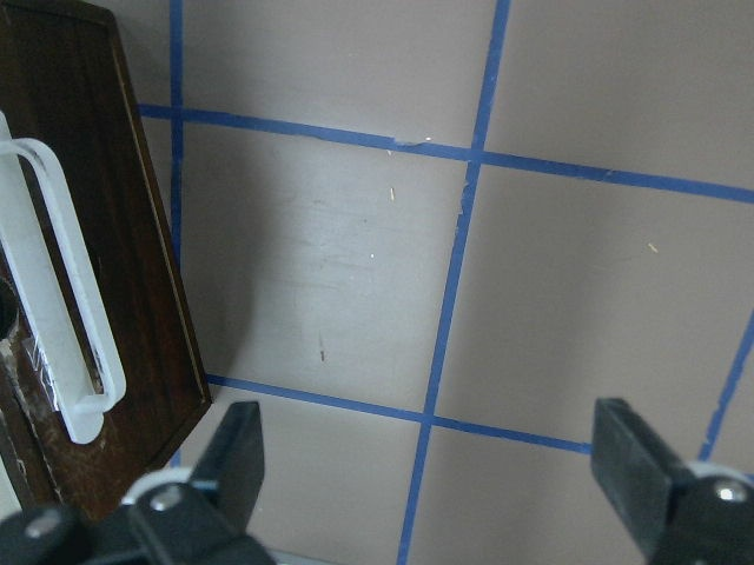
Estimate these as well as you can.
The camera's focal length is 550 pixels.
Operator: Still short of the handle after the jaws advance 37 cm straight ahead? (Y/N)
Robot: N
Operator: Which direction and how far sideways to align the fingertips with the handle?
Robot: 20.8 cm left
